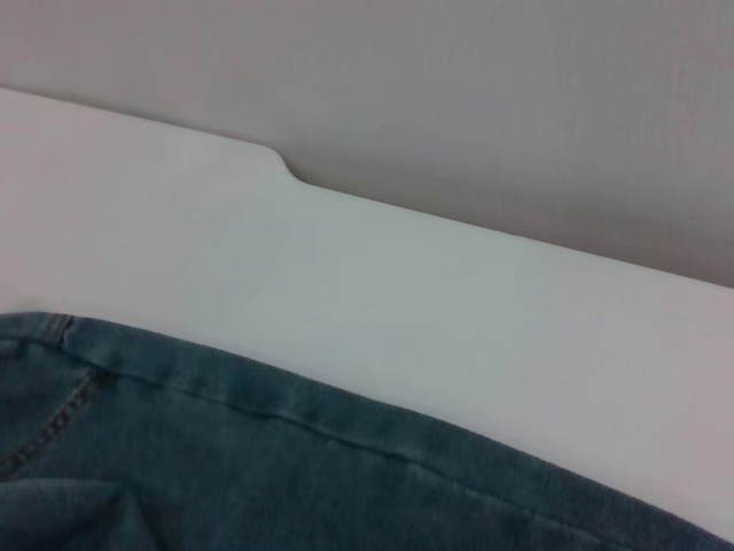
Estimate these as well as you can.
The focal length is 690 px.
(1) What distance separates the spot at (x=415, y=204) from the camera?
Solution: 414 mm
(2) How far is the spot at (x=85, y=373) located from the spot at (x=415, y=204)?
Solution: 202 mm
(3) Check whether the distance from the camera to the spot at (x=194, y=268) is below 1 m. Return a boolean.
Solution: True
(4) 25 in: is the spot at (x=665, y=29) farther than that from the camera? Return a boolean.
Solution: False
